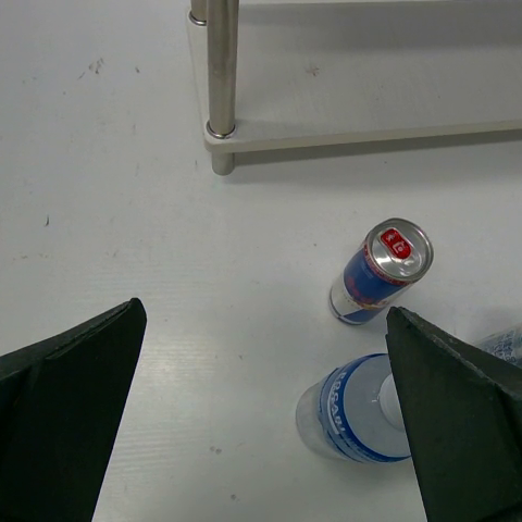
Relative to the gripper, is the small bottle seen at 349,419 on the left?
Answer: no
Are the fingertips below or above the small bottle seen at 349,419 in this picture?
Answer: above
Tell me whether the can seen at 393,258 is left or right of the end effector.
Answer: right
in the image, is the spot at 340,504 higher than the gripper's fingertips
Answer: no
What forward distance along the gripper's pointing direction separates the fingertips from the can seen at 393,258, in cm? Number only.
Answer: 12.4
